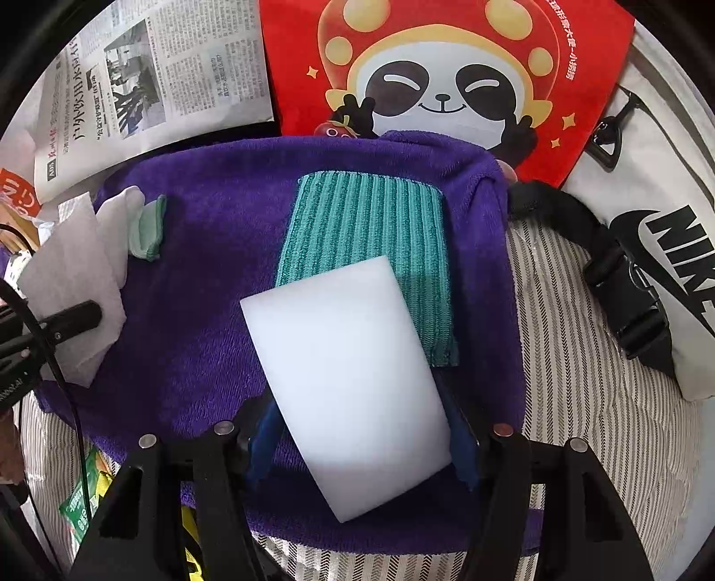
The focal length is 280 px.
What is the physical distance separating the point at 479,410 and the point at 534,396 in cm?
6.8

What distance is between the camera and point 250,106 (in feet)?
0.480

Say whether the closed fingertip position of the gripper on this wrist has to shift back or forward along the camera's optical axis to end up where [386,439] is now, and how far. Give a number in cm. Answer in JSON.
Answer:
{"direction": "back", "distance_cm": 4.9}

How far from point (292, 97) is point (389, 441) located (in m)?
0.202

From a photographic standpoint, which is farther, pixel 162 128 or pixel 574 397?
pixel 162 128

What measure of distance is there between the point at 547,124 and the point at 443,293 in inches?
5.57

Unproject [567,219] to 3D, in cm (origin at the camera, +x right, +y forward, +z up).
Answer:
(15.8, 16.2, 6.5)

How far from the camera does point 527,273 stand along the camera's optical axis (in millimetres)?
156

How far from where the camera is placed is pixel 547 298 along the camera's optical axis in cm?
14.9

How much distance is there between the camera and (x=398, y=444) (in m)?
0.080

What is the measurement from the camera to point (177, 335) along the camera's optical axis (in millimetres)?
130

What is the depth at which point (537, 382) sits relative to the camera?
12.6 centimetres

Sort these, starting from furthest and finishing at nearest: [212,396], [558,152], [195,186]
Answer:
[195,186] > [558,152] > [212,396]

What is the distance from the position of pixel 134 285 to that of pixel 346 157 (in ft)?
0.562

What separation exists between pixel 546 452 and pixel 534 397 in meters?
0.067

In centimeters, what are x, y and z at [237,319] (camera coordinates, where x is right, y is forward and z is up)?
(-6.6, 13.3, -0.9)

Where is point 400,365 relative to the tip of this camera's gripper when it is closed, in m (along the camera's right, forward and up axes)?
(0.010, -0.046, 0.017)

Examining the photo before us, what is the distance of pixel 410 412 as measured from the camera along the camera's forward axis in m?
0.082

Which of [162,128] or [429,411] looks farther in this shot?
[162,128]

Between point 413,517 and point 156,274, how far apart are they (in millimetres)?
203

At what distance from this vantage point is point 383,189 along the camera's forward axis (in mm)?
151

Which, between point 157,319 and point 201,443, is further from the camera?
point 157,319

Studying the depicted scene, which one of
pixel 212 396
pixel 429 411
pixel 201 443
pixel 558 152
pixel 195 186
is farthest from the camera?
pixel 195 186

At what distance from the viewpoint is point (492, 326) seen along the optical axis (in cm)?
10.8

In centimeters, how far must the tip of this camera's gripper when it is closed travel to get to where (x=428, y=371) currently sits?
5.0

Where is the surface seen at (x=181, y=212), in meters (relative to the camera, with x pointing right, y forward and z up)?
(-0.141, 0.170, 0.071)

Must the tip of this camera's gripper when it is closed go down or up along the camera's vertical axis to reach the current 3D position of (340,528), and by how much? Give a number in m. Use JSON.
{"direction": "down", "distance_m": 0.056}
